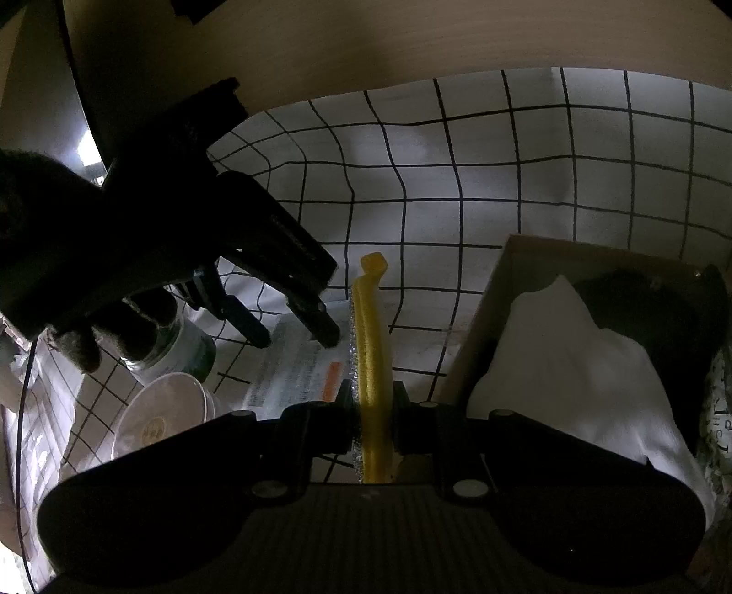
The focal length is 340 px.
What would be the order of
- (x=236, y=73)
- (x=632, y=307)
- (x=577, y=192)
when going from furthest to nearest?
(x=236, y=73) → (x=577, y=192) → (x=632, y=307)

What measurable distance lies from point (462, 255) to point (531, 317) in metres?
0.11

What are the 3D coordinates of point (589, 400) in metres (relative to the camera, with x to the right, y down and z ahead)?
(0.100, 0.041, 0.120)

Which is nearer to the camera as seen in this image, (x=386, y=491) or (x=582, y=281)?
(x=386, y=491)

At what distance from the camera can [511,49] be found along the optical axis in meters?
0.16

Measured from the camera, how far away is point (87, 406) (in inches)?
11.77

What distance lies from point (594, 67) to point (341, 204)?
229 millimetres

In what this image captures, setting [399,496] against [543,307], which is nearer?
[399,496]

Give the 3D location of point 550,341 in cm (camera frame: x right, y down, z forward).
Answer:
(9.0, 1.6, 14.5)

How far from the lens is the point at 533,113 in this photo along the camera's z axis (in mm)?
176

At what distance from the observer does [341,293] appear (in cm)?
28.4

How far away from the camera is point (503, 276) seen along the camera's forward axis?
18.1 centimetres

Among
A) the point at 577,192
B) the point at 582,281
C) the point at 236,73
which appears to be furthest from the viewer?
the point at 236,73

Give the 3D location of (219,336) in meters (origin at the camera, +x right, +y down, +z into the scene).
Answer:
(-0.140, 0.029, 0.309)

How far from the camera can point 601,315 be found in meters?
0.14

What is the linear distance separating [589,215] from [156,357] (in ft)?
1.15

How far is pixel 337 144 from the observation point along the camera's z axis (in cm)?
23.8

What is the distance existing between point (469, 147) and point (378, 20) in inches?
4.55

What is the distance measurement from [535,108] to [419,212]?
123mm

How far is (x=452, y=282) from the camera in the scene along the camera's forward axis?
0.845ft

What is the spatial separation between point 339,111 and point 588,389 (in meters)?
0.23

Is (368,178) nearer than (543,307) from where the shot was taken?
No

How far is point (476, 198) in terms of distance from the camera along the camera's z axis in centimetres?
23.5
